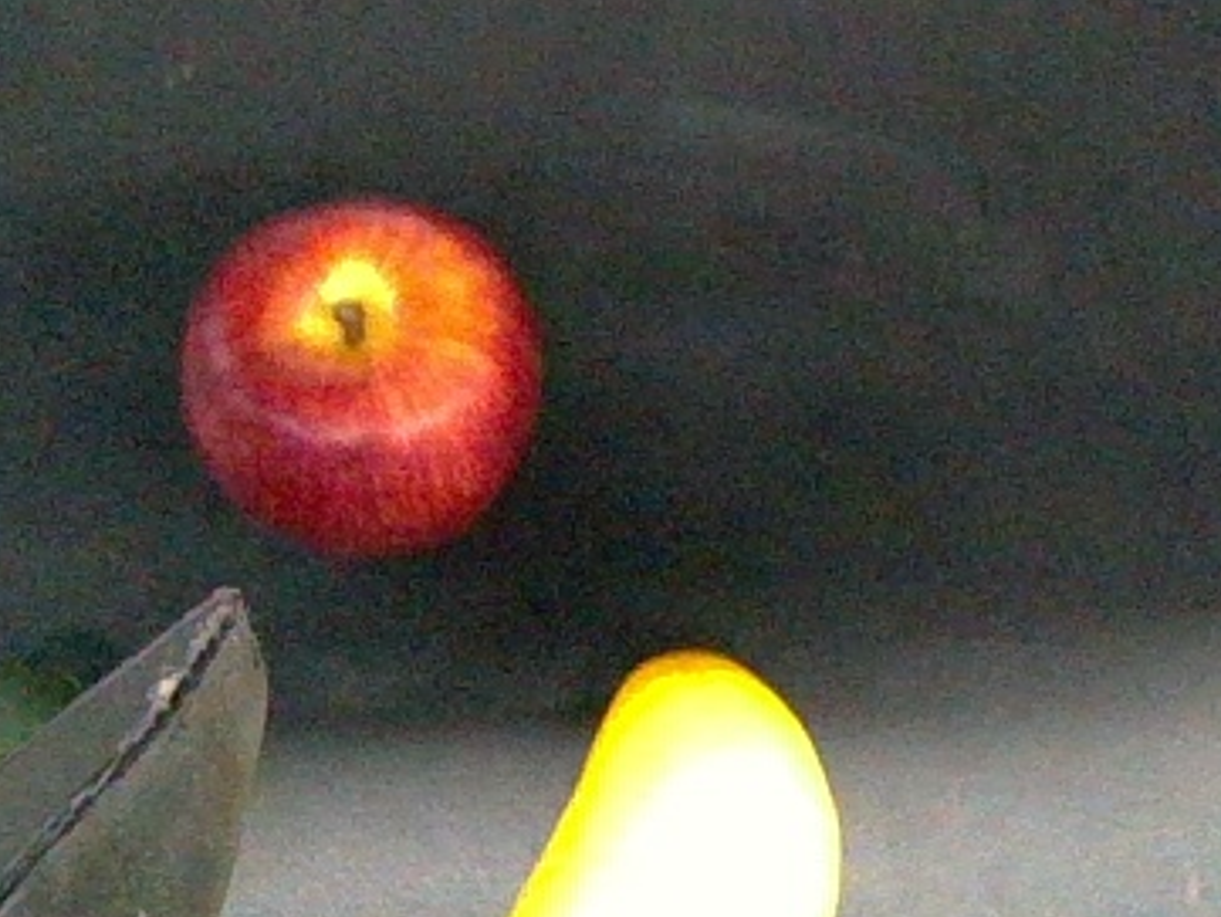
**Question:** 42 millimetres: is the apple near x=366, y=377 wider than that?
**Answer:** Yes.

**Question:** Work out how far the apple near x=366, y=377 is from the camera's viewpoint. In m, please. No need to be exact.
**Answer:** 0.28 metres.

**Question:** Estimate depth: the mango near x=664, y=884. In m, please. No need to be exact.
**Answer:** 0.25 metres.

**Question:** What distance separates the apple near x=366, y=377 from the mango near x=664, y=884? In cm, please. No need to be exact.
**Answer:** 12 centimetres.

